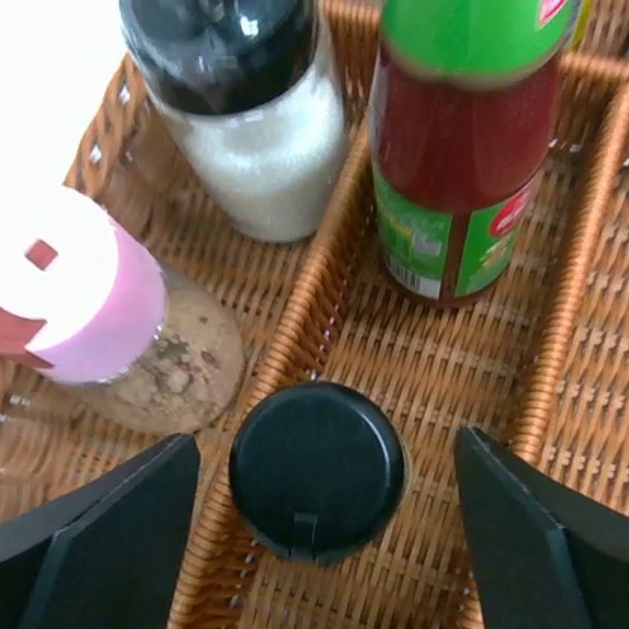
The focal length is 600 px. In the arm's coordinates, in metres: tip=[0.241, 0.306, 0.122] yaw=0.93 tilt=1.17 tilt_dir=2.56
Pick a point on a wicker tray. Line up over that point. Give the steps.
Wicker tray: pixel (619, 355)
Going straight down, the gripper lands at: (325, 444)
Gap right in the picture ≈ 0.103 m
Gap up in the picture ≈ 0.047 m
Picture right, in the arm's axes = (cos(yaw), sin(yaw)) = (cos(0.93), sin(0.93)) = (0.598, 0.802)
Picture up, in the arm's axes = (-sin(yaw), cos(yaw)) = (-0.802, 0.598)
Move = gap right × picture right + gap up × picture up = 0.103 × (0.598, 0.802) + 0.047 × (-0.802, 0.598) = (0.024, 0.111) m
Target = tip + move = (0.241, 0.306) + (0.024, 0.111) = (0.265, 0.417) m
Distance to move = √(0.024² + 0.111²) = 0.114 m
Lined up to begin with (within 0.02 m)? 0.114 ≥ 0.02, so no
